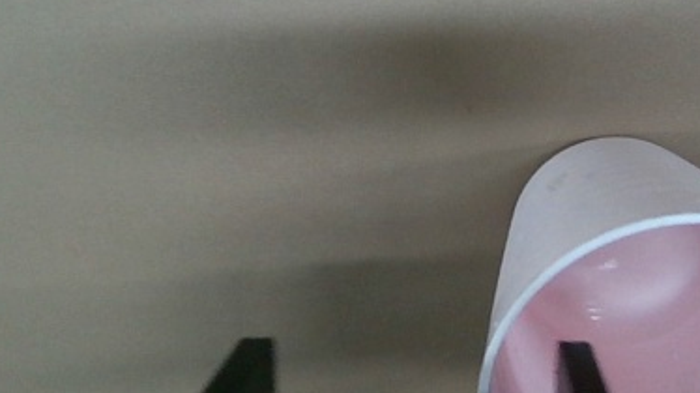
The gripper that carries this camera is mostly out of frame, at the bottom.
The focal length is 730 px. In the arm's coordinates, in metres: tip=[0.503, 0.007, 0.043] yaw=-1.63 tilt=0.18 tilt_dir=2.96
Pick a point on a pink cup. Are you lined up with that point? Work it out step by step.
Pink cup: pixel (682, 335)
Going straight down, the gripper lands at: (429, 263)
Offset right in the picture ≈ 0.070 m
Offset up in the picture ≈ -0.011 m
Picture right, in the arm's axes = (cos(yaw), sin(yaw)) = (cos(-1.63), sin(-1.63)) = (-0.059, -0.998)
Picture up, in the arm's axes = (-sin(yaw), cos(yaw)) = (0.998, -0.059)
Move = offset right × picture right + offset up × picture up = 0.070 × (-0.059, -0.998) + (-0.011) × (0.998, -0.059) = (-0.015, -0.069) m
New position = tip + move = (0.503, 0.007) + (-0.015, -0.069) = (0.488, -0.062) m
Length of the move = √((-0.015)² + (-0.069)²) = 0.071 m
Lined up (within 0.02 m)? 0.071 ≥ 0.02, so no
